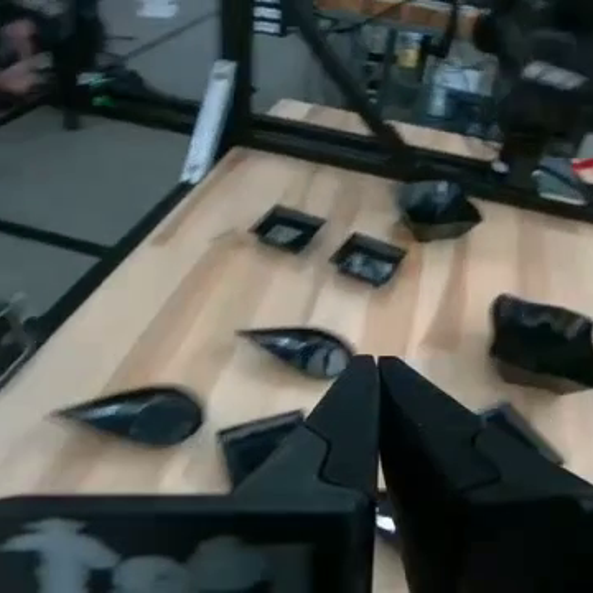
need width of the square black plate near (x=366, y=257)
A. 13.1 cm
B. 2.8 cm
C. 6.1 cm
C
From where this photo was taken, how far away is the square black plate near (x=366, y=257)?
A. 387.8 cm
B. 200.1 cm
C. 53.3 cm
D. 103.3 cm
C
